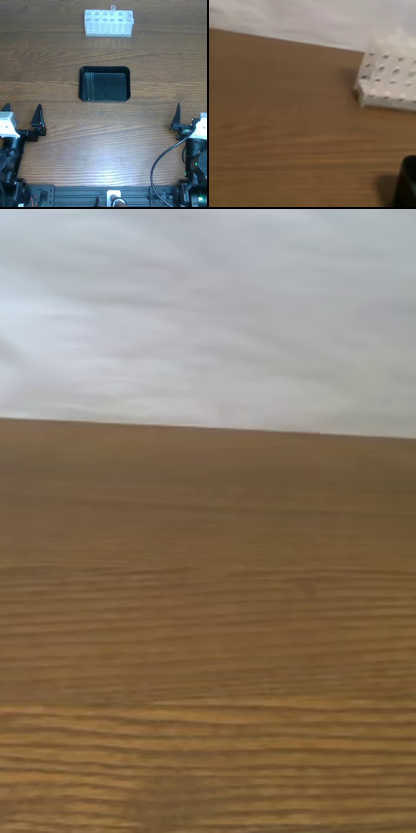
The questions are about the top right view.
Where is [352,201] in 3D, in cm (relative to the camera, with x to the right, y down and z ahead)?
(3.7, 9.3, 34.6)

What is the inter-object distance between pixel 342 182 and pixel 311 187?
0.115ft

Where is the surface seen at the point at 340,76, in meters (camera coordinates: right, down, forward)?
(0.044, -0.043, 0.559)

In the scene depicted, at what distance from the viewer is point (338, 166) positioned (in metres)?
0.381

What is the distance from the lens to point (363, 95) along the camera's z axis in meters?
0.495

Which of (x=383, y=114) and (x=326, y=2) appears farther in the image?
(x=326, y=2)

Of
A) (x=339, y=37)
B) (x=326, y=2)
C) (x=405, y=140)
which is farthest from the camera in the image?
(x=339, y=37)

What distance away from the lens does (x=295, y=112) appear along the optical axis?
448 millimetres

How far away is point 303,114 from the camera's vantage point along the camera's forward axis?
1.466ft

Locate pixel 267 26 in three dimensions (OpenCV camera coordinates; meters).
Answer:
(-0.080, -0.135, 0.617)

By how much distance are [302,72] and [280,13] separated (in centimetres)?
13.3

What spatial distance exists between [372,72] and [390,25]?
20.4 cm

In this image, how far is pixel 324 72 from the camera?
558 mm

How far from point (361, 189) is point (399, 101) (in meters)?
0.187

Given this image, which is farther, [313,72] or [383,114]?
[313,72]

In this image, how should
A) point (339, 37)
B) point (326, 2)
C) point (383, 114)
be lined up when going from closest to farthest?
point (383, 114) → point (326, 2) → point (339, 37)

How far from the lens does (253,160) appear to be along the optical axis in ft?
1.175

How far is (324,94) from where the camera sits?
50.2cm

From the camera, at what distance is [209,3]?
0.580 metres

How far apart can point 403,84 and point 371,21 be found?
0.189 metres

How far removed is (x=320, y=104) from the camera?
47.6 centimetres

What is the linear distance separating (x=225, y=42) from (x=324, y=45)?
18.4 centimetres

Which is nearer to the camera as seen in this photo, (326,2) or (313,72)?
(313,72)
